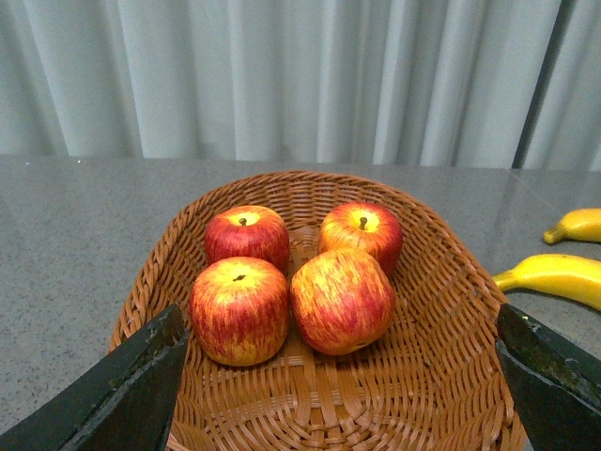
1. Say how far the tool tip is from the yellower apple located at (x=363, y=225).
~8.3 in
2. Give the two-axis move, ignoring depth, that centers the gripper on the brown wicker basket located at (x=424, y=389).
2.8 in right / 5.5 in down
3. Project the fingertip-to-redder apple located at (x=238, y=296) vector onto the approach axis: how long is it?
~4.0 in
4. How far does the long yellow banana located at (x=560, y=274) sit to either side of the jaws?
8.8 in right
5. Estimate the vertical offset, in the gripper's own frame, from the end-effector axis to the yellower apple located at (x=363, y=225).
3.2 in down
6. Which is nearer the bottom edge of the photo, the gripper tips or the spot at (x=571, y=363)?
the spot at (x=571, y=363)
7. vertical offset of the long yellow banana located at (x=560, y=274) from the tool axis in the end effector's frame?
5.2 in down
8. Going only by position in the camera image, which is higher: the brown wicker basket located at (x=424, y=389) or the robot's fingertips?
the robot's fingertips
